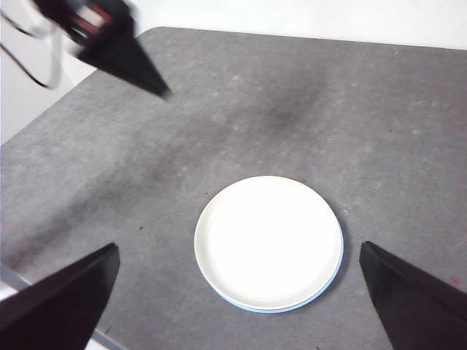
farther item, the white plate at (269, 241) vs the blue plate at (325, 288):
white plate
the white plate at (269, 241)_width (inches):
7.9
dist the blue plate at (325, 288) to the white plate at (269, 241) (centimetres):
10.4
